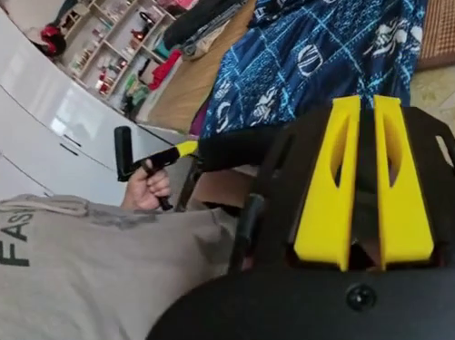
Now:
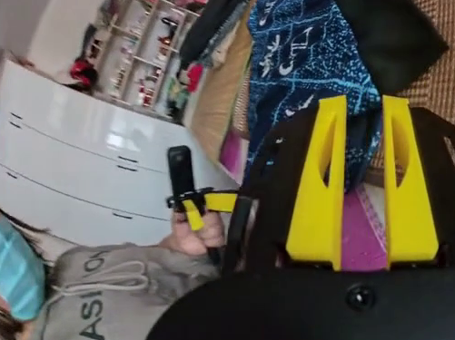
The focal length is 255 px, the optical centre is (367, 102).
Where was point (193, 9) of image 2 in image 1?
[173, 12]
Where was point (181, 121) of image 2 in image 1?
[133, 117]
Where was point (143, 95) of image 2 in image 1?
[101, 82]
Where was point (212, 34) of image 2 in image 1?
[203, 24]
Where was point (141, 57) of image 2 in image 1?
[110, 43]
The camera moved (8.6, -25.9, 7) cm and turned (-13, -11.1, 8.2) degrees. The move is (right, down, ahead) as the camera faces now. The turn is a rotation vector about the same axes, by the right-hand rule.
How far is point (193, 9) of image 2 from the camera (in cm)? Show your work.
Same point in image 1: (173, 12)
Lens distortion: too large to triangulate
Estimated depth ≈ 302.2 cm
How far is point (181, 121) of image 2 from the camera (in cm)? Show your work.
Same point in image 1: (133, 117)
Lens distortion: too large to triangulate
Estimated depth ≈ 278.9 cm
